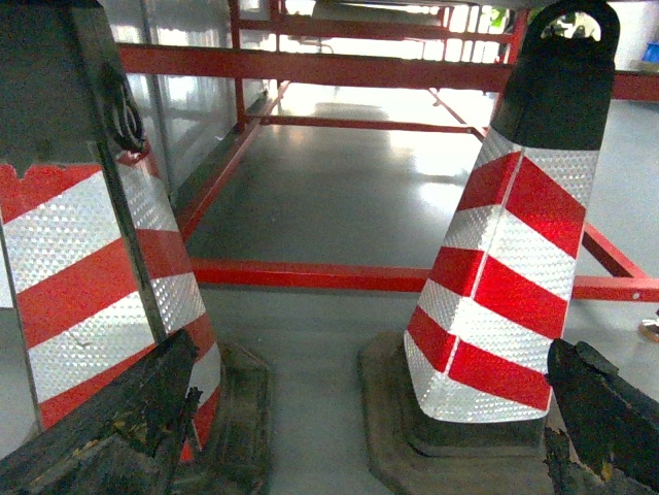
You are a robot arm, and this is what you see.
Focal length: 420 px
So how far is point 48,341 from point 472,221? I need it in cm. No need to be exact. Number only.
51

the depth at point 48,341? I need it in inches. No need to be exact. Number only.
17

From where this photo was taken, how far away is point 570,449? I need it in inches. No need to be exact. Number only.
4

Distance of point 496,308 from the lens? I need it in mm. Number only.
546

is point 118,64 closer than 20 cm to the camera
nope

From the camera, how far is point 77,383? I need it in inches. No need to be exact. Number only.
18

